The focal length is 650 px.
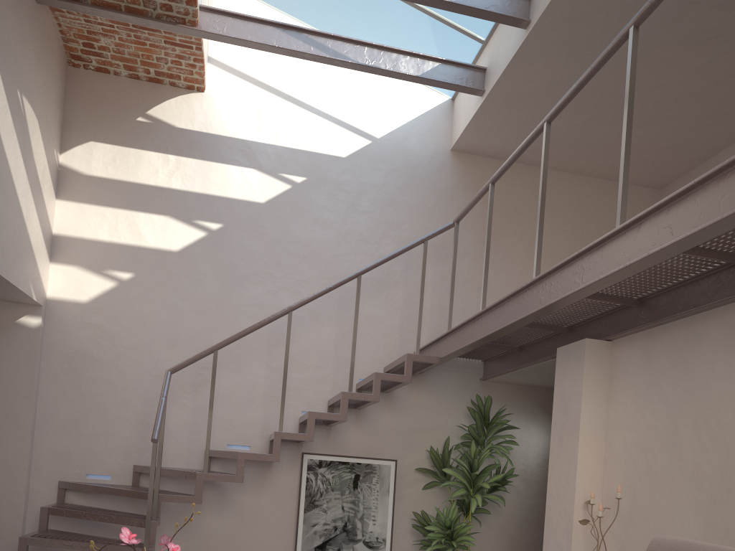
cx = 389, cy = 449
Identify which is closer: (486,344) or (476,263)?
(486,344)

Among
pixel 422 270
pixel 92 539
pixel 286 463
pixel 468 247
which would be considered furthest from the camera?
pixel 468 247

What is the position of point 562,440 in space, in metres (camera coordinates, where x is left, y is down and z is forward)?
(-1.16, -0.06, 4.36)

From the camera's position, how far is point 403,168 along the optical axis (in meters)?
6.31

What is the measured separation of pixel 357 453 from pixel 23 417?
9.47 ft

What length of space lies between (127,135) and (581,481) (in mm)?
4905

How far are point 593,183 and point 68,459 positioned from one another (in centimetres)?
577

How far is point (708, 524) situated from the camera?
3200 mm

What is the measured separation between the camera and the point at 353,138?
6204 mm

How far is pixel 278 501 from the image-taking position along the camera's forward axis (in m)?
6.02

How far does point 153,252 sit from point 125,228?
305 mm

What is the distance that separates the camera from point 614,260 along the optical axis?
2.91 metres

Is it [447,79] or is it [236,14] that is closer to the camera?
[236,14]

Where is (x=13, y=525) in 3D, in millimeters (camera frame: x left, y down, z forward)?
(3154, 639, 5453)

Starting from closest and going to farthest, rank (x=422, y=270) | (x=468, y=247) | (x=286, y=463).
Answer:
(x=422, y=270) → (x=286, y=463) → (x=468, y=247)

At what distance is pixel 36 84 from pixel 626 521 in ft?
17.5

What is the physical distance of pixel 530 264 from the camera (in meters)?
6.58

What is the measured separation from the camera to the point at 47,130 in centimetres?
526

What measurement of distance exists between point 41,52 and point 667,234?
5.00 m

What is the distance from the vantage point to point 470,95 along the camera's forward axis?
19.3 ft

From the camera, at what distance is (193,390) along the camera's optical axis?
586 centimetres

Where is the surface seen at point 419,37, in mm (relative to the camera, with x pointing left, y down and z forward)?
(-265, -3640, 5752)

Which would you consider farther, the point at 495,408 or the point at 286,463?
the point at 495,408
